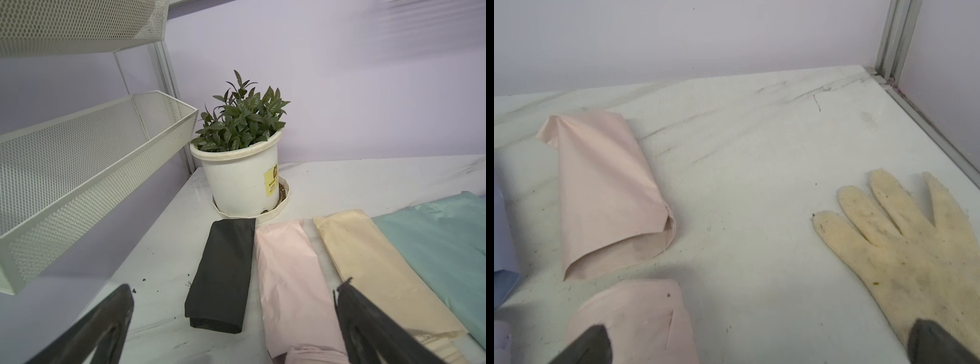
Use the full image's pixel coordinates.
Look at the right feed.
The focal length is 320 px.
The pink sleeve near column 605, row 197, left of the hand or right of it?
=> left
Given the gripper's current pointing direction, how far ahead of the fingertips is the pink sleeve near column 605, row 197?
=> 5.9 inches
